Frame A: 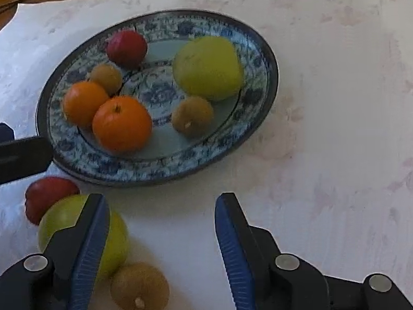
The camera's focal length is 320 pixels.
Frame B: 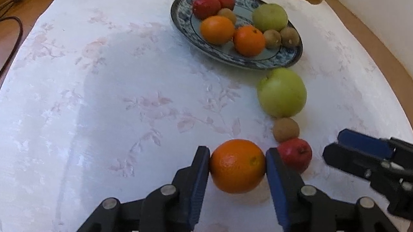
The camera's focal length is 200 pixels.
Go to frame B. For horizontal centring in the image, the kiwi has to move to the left.
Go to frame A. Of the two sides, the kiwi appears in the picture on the left.
